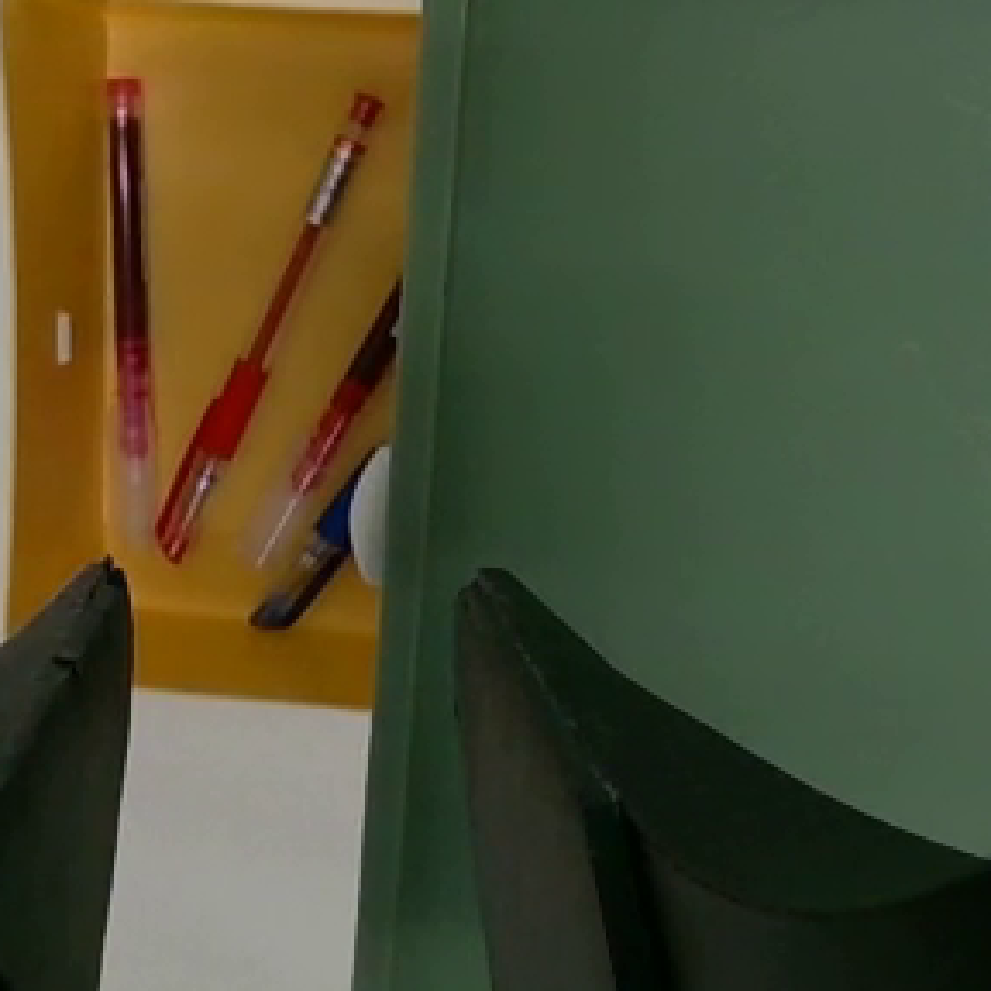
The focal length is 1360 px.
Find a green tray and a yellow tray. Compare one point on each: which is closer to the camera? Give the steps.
Green tray: pixel (899, 325), depth: about 16.5 cm
Yellow tray: pixel (249, 84), depth: about 38.7 cm
Comparison: 16.5 < 38.7
Answer: green tray
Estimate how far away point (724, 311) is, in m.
0.168
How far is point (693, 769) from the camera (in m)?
0.089
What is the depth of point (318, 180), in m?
0.386
